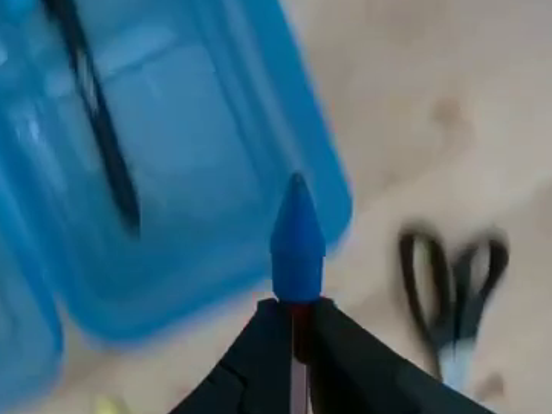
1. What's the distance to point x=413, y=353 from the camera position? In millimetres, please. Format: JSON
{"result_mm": 281}
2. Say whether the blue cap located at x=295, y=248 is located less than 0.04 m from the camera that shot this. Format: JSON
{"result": false}
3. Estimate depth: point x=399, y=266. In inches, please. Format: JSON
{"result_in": 10.8}
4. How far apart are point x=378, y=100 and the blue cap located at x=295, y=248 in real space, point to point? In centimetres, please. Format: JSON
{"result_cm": 18.6}
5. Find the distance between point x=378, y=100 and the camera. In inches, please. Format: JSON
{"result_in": 10.5}
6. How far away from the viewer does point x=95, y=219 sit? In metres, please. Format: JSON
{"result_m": 0.222}
